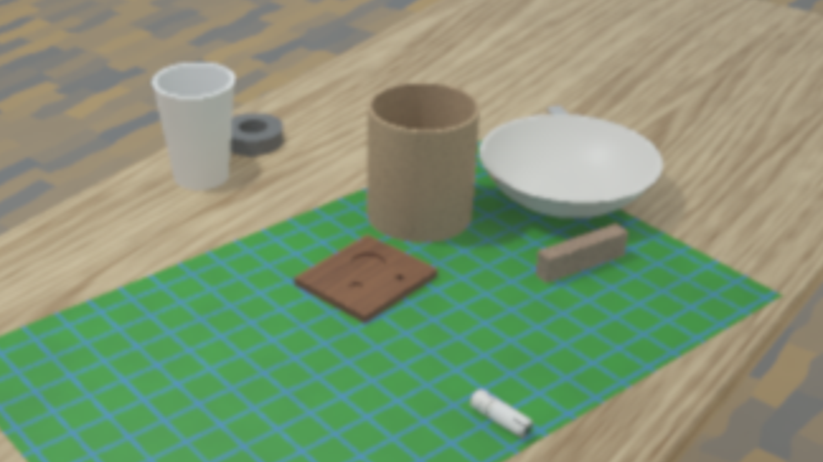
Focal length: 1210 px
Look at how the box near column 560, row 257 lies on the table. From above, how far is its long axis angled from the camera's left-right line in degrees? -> 33 degrees.
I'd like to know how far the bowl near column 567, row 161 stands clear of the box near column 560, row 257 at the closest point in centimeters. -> 2.1 cm.
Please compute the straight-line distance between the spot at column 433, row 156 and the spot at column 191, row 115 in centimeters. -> 23.9 cm.
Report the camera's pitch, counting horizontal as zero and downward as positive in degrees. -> 32 degrees.
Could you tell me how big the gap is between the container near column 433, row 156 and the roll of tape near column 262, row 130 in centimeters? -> 14.1 cm.
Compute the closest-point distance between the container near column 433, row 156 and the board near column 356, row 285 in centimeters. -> 2.1 cm.
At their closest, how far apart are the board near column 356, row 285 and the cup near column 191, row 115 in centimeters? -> 17.7 cm.
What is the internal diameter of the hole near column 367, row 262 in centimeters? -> 3.2 cm.
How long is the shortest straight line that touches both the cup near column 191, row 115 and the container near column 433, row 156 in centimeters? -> 13.9 cm.
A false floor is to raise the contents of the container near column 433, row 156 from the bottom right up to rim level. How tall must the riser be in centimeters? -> 10.9 cm.
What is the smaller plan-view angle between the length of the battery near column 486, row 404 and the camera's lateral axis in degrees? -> 44 degrees.
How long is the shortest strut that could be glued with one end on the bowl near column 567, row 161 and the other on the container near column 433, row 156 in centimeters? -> 1.3 cm.
